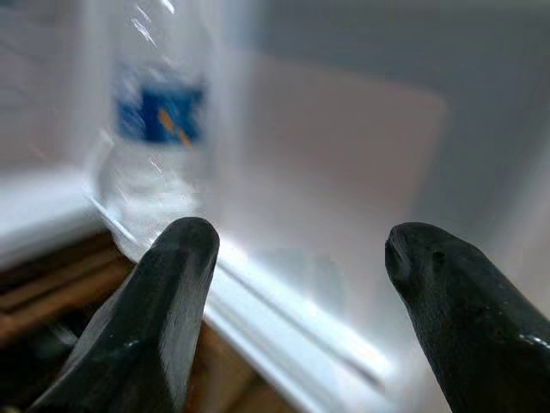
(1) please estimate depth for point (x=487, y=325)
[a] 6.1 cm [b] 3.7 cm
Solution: a
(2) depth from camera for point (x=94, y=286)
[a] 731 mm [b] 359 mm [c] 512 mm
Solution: b
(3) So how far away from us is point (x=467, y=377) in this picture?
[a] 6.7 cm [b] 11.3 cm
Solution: a
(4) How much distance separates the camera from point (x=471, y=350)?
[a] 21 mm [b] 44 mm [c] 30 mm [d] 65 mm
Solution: d
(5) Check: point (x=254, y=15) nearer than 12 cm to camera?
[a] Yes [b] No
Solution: b
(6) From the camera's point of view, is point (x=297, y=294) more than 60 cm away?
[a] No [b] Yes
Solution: a
